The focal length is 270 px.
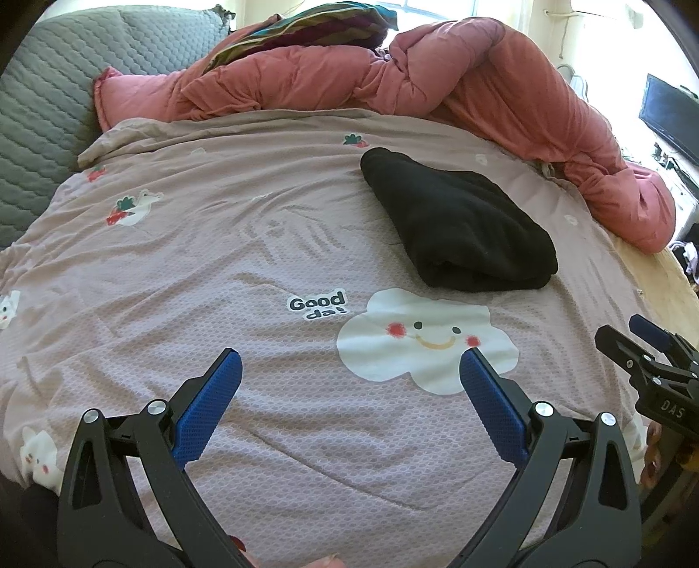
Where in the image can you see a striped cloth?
(315, 26)

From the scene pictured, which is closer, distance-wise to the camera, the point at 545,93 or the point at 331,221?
the point at 331,221

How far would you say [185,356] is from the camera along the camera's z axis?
0.552ft

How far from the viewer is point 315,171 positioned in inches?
15.28

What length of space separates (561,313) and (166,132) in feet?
2.613

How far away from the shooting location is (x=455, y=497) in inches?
4.49

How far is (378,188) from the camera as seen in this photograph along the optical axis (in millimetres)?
317

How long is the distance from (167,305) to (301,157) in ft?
1.060

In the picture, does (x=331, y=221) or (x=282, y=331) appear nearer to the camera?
(x=282, y=331)

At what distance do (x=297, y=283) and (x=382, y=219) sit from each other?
0.478 feet

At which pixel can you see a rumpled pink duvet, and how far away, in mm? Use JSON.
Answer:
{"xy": [393, 78], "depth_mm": 482}

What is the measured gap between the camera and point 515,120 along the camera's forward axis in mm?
486

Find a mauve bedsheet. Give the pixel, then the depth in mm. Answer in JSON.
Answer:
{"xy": [218, 261], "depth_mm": 246}

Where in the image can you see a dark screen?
[668, 117]

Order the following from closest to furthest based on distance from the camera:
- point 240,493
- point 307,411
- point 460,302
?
point 240,493 → point 307,411 → point 460,302

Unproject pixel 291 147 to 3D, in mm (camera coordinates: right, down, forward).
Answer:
(-101, -230, 425)

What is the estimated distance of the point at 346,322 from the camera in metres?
0.206

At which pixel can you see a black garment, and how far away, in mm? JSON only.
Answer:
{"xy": [459, 227], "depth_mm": 219}

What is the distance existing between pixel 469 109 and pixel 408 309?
0.624 meters

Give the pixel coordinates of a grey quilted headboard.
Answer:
[47, 101]

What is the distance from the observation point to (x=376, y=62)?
1.606 ft

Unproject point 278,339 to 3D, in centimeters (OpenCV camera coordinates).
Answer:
(-5.2, 4.5, 19.0)

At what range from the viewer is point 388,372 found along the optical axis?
18.1 centimetres
